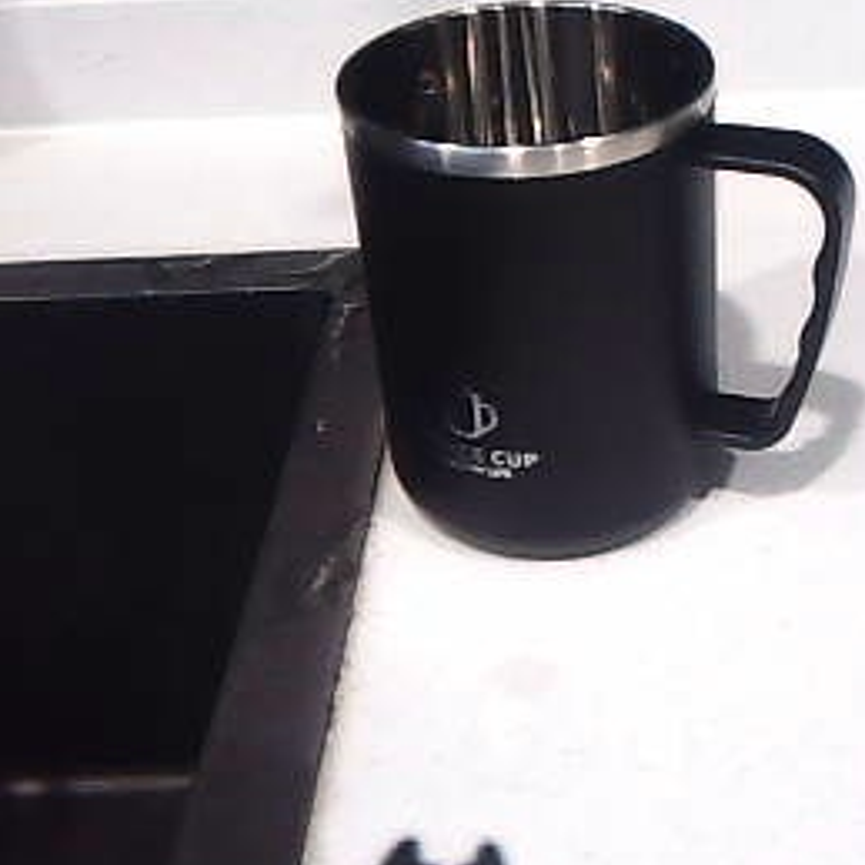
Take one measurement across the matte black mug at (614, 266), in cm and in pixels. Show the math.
Real span ≈ 12.6 cm
Opposite edges: (575, 6), (653, 524)
Apparent span = √((653 − 575)² + (524 − 6)²) = 524 px
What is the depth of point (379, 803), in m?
0.302
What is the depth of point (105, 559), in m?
0.515
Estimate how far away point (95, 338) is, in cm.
47.4
